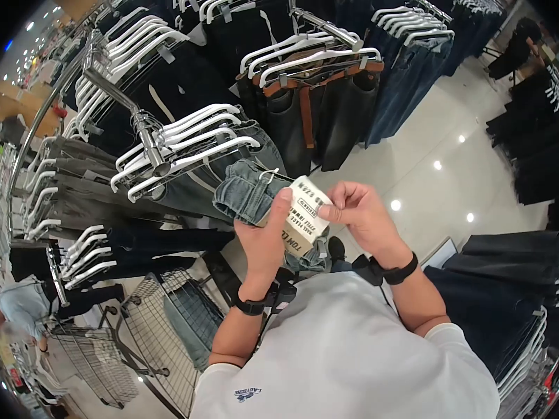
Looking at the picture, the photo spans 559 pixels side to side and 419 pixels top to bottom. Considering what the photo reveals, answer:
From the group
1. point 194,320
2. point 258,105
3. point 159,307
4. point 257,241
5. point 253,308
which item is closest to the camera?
point 257,241

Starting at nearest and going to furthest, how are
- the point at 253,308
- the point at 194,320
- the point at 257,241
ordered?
the point at 257,241, the point at 253,308, the point at 194,320

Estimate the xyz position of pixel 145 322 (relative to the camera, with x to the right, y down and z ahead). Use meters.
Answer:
(-0.701, 0.566, 0.838)

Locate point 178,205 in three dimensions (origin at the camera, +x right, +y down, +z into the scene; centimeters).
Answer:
(-33.8, -1.8, 66.2)

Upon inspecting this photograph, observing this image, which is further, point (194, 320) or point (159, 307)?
point (159, 307)

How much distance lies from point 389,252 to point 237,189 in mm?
224

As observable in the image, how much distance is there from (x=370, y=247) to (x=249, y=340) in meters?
0.265

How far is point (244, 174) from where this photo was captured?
272 mm

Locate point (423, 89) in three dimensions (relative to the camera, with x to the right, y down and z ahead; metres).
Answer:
(0.778, -0.678, 0.845)

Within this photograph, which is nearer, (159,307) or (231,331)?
(231,331)

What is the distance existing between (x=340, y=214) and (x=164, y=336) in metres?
1.158

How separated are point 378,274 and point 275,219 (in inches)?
8.11

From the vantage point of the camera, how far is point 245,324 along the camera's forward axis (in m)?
0.331

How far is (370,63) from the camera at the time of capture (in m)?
0.484

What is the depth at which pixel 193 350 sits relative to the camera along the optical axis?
0.892m

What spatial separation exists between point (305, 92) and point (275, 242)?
0.496 meters

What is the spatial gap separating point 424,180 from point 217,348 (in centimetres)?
174.8

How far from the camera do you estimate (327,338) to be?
0.816ft

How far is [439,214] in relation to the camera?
1.361 m

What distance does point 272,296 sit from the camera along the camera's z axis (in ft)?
1.088

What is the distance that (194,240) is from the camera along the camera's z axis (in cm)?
144.6

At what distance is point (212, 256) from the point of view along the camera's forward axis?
1.542m
